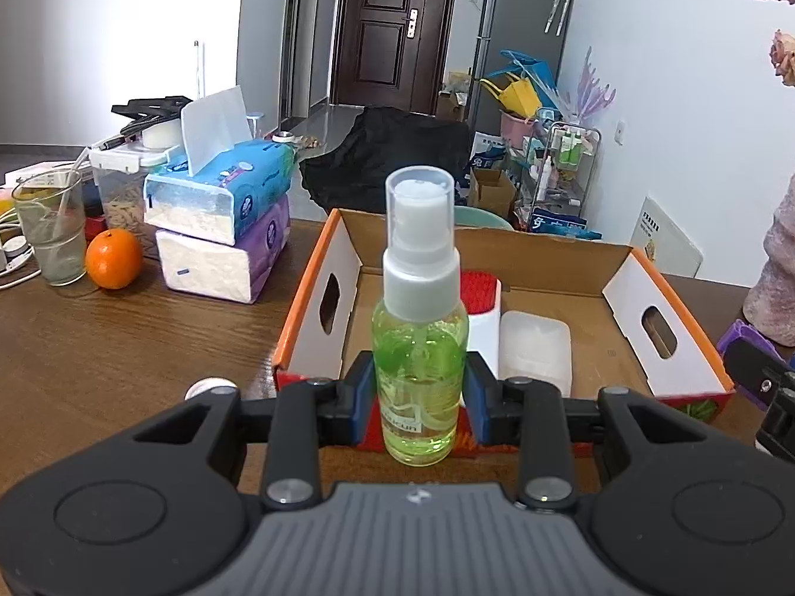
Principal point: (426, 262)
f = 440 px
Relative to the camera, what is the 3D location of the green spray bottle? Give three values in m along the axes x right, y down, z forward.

(0.000, 0.018, 0.118)

